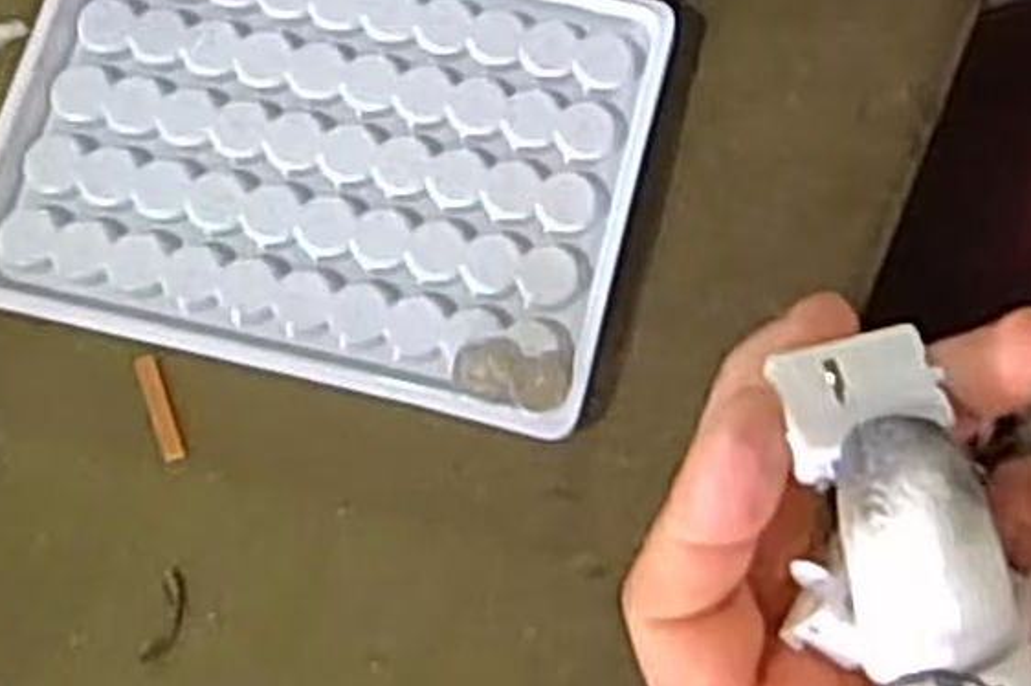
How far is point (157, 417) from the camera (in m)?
0.291
